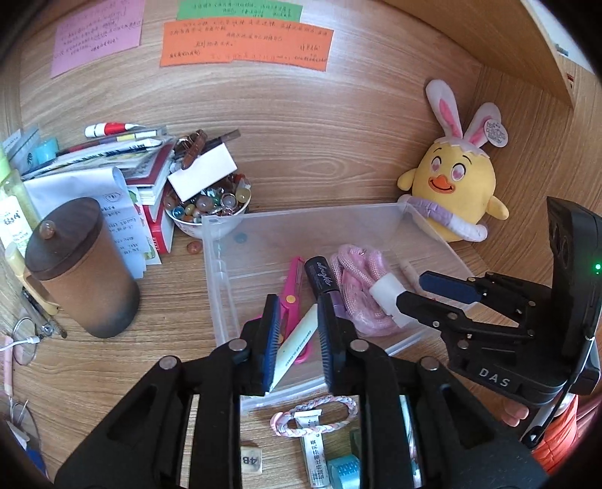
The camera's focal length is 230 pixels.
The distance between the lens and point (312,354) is 19.9 cm.
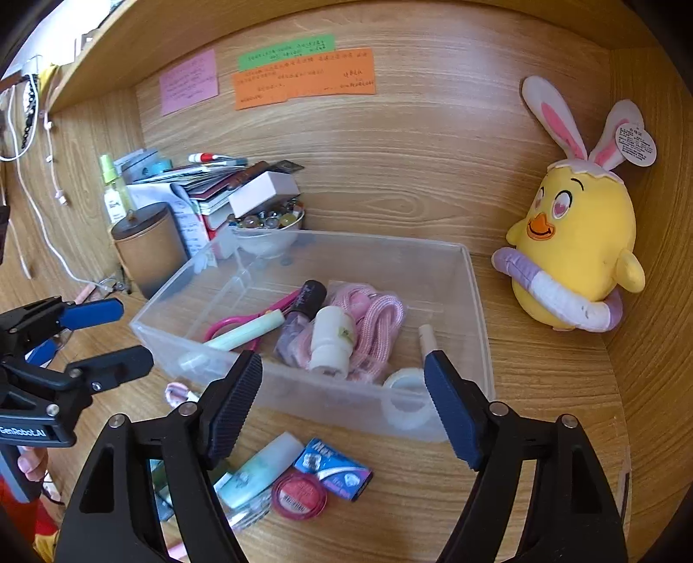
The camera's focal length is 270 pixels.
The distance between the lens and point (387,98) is 26.2 cm.
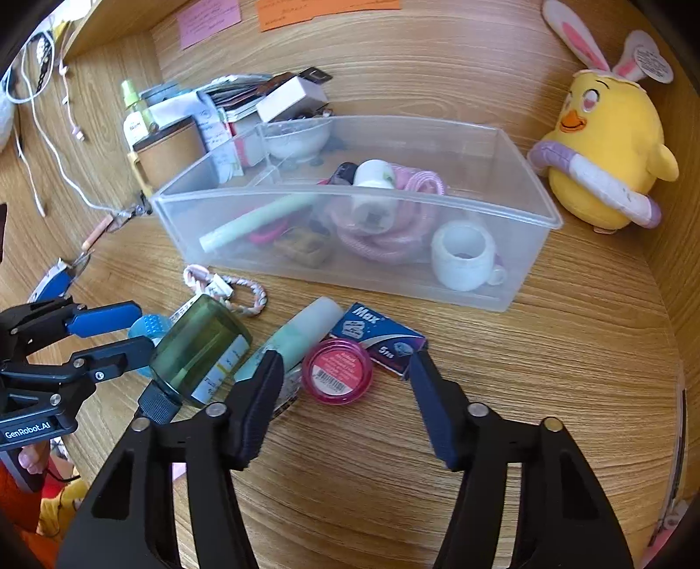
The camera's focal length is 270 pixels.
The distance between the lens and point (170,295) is 19.8 cm.
